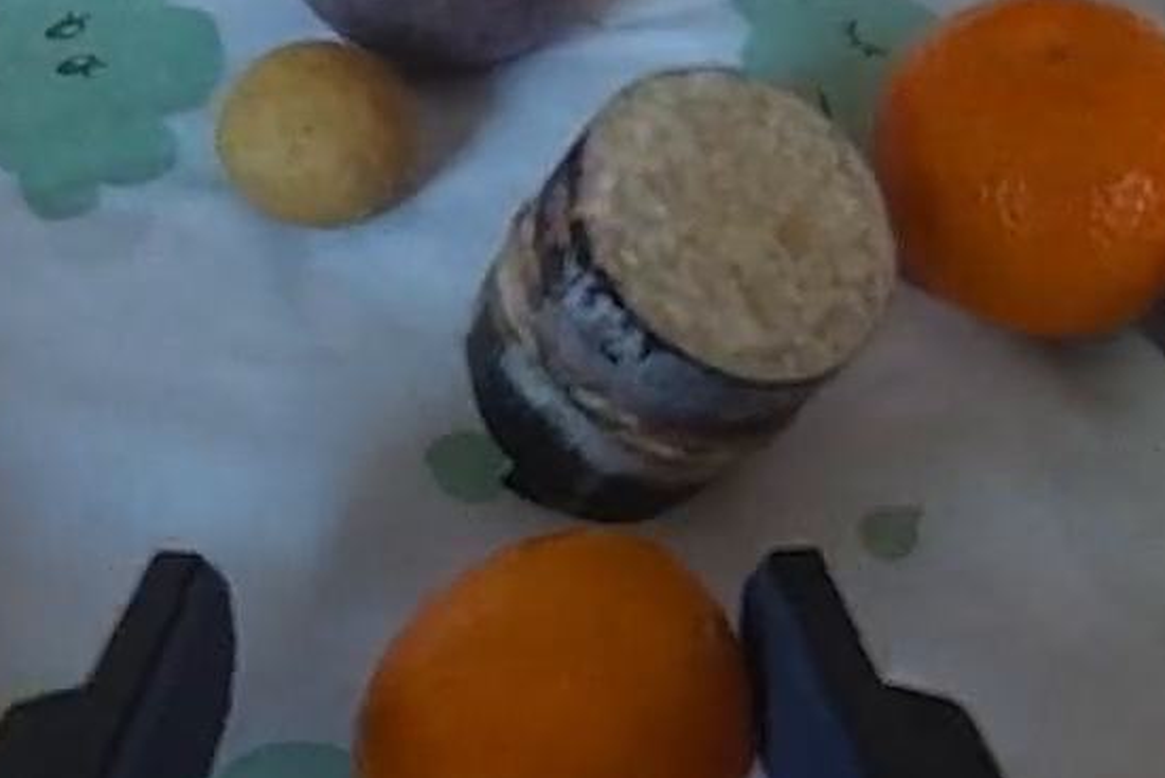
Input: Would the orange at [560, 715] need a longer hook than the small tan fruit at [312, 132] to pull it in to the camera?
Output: no
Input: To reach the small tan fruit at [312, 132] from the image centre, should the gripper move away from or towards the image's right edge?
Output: away from
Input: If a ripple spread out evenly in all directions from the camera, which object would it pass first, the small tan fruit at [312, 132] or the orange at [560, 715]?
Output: the orange
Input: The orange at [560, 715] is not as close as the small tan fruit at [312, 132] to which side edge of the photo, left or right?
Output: left
